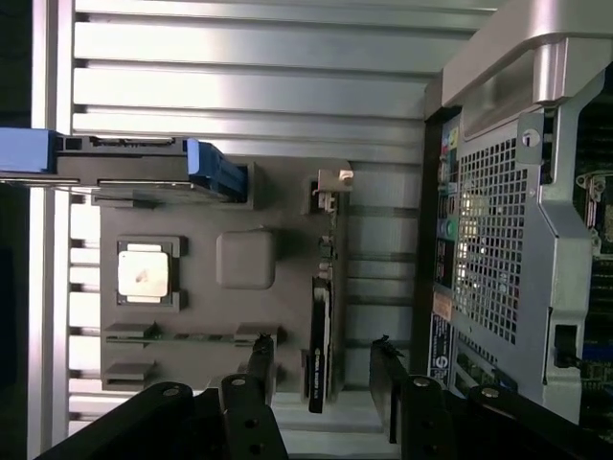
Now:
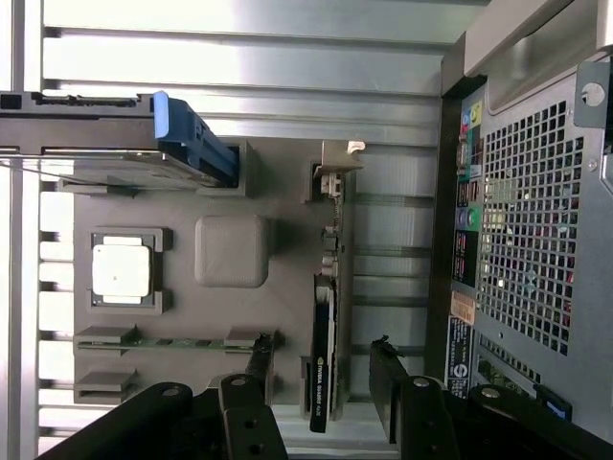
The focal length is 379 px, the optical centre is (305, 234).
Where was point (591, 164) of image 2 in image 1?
[531, 191]
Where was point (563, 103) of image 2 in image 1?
[514, 139]
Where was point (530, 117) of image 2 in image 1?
[492, 147]
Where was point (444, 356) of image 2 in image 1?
[428, 349]
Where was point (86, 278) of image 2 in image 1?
[112, 280]
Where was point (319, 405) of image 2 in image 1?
[316, 390]
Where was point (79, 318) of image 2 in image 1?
[106, 315]
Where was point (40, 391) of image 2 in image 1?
[70, 380]
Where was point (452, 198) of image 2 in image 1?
[434, 210]
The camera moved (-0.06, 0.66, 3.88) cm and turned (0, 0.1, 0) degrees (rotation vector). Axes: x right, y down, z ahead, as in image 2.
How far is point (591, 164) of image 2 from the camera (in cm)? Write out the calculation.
Match in image 1: (531, 191)
Lens distortion: small
Without the rotation = (531, 191) rotated by (0, -0.1, 0) degrees = (530, 191)
Disparity in x = 530 - 591 = -61 px
Pixels from centre = 530 - 305 = 225 px
Depth = (focal length * move right - pixels from centre * move ahead) / disparity = (379 * (-0.06) - 225 * 3.88) / (-61) = (-22.74 - 873) / (-61) = -895.74 / (-61) = 14.7 cm
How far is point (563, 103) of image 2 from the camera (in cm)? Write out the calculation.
Match in image 1: (514, 139)
Lens distortion: small
Without the rotation = (514, 139) rotated by (0, -0.1, 0) degrees = (513, 139)
Disparity in x = 513 - 563 = -50 px
Pixels from centre = 513 - 305 = 208 px
Depth = (focal length * move right - pixels from centre * move ahead) / disparity = (379 * (-0.06) - 208 * 3.88) / (-50) = (-22.74 - 807.04) / (-50) = -829.78 / (-50) = 16.6 cm
